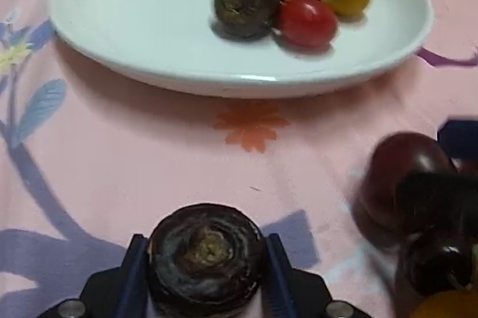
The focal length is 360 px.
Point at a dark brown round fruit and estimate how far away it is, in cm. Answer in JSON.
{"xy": [205, 250], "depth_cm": 10.9}
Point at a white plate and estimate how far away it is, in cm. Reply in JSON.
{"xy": [131, 2], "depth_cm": 23.9}
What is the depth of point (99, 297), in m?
0.085
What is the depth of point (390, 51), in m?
0.177
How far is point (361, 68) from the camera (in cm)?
14.0
